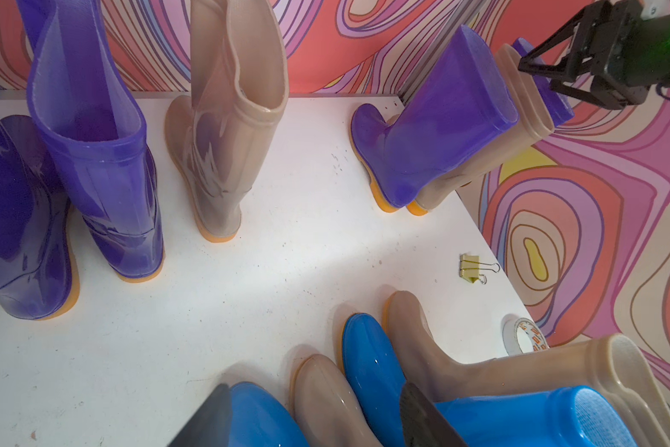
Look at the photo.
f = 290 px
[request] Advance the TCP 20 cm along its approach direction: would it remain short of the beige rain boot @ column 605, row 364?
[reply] No.
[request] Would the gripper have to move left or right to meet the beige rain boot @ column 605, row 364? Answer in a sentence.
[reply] Relative to the end effector, the beige rain boot @ column 605, row 364 falls on the right.
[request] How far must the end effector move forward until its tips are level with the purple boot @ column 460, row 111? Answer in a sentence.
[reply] The gripper's remaining advance to be level with the purple boot @ column 460, row 111 is 0.357 m.
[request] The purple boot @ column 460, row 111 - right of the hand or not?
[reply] Yes.
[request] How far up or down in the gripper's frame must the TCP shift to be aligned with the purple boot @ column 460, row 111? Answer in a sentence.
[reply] The TCP, moving up or down in the tool frame to center on the purple boot @ column 460, row 111, needs to go 0.056 m up.
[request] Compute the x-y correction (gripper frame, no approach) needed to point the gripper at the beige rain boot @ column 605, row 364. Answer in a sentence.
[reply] The alignment correction needed for the beige rain boot @ column 605, row 364 in the gripper's own frame is 0.232 m right and 0.100 m down.
